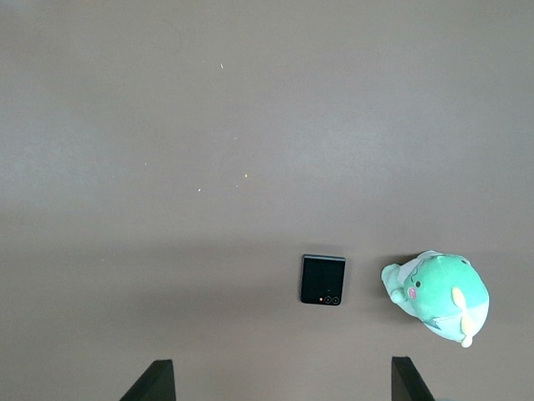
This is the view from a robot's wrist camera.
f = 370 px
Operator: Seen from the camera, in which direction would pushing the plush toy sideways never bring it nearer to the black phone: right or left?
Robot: Right.
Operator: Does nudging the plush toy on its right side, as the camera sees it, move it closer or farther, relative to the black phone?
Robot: Closer.
